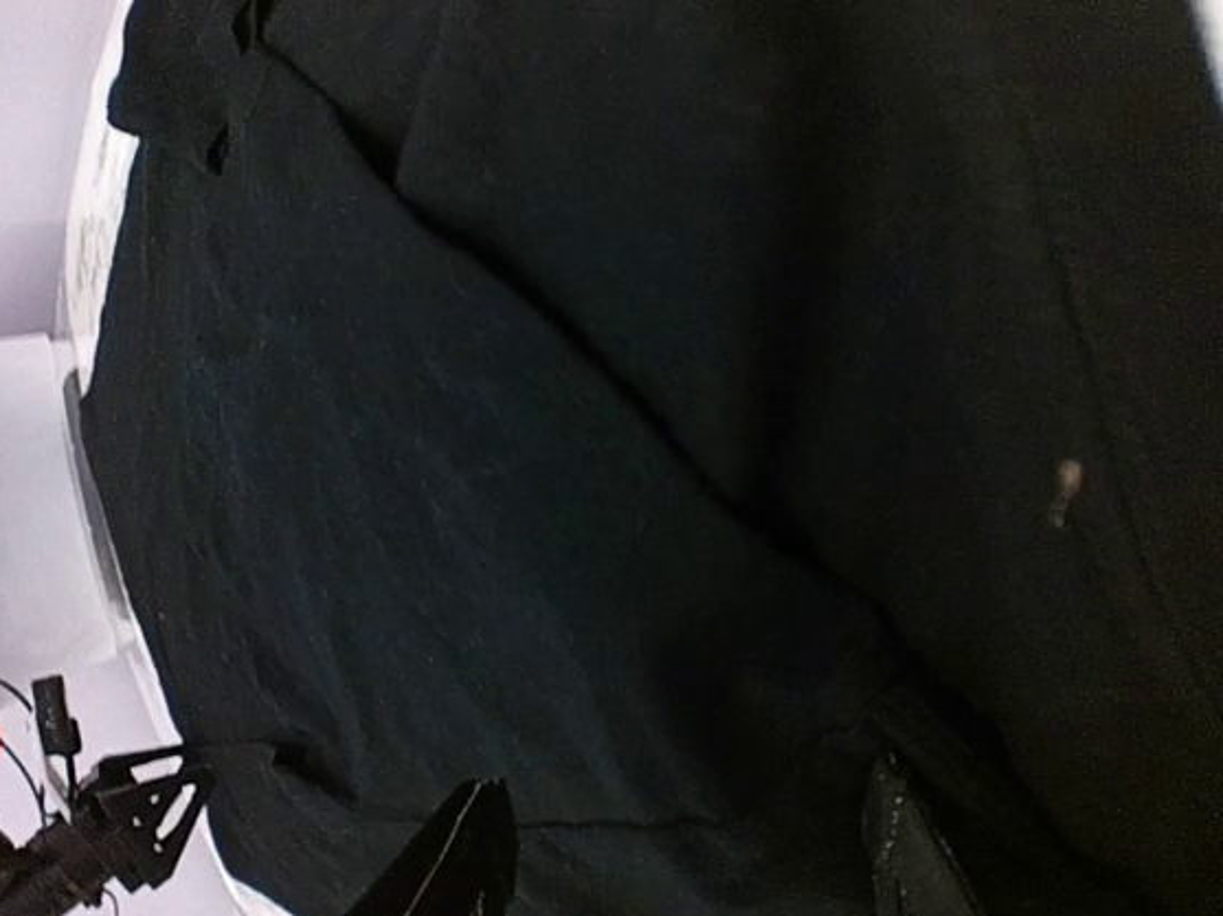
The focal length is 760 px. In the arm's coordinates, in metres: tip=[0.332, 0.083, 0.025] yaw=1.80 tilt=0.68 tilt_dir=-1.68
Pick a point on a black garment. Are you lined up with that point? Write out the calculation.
Black garment: at (668, 339)
Where the gripper would land if it went straight down: (760, 749)
Offset right in the picture ≈ -0.022 m
Offset up in the picture ≈ 0.060 m
Picture right, in the arm's axes = (cos(yaw), sin(yaw)) = (cos(1.80), sin(1.80)) = (-0.227, 0.974)
Picture up, in the arm's axes = (-sin(yaw), cos(yaw)) = (-0.974, -0.227)
Move = offset right * picture right + offset up * picture up = -0.022 * (-0.227, 0.974) + 0.060 * (-0.974, -0.227) = (-0.053, -0.035) m
New position = tip + move = (0.332, 0.083) + (-0.053, -0.035) = (0.279, 0.048) m
Length of the move = sqrt((-0.053)^2 + (-0.035)^2) = 0.064 m
Lined up (within 0.02 m)? 0.064 >= 0.02, so no
